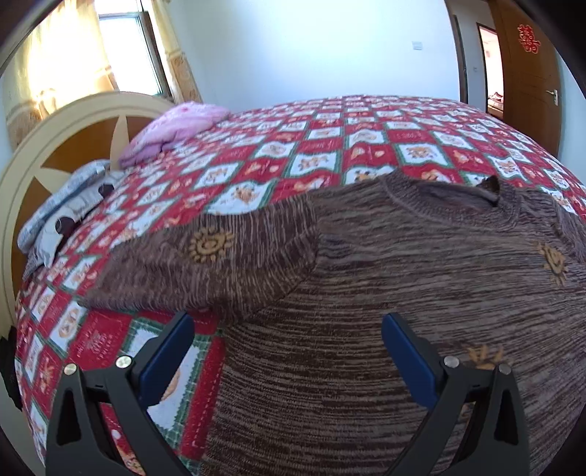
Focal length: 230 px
What is the distance between the camera and the spot at (380,406), in centimeters? Reply in plain English. Maybe 9.1 cm.
What's the camera depth reading for the spot at (304,68), in centimeters? Reply in plain English. 143.3 cm, roughly.
Quick one: depth of the spot at (356,215), in centimeters? Reply in plain English. 20.1 cm.
